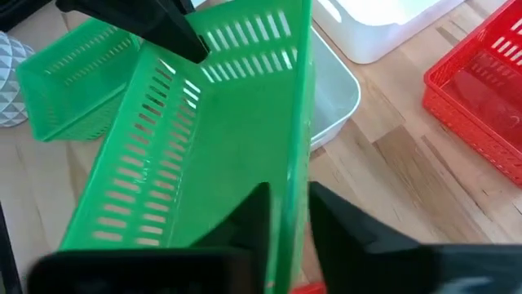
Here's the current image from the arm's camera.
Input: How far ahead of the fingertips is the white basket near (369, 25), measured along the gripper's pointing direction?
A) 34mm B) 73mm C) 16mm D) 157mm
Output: D
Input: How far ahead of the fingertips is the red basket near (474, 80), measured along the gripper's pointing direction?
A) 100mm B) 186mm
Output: B
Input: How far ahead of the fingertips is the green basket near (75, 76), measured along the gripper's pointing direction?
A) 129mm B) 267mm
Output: B
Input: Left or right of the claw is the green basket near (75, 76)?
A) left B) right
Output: A
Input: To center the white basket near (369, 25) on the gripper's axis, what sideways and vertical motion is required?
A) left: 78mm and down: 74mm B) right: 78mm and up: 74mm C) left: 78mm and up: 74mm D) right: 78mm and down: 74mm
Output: B
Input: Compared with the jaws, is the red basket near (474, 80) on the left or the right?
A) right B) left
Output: A
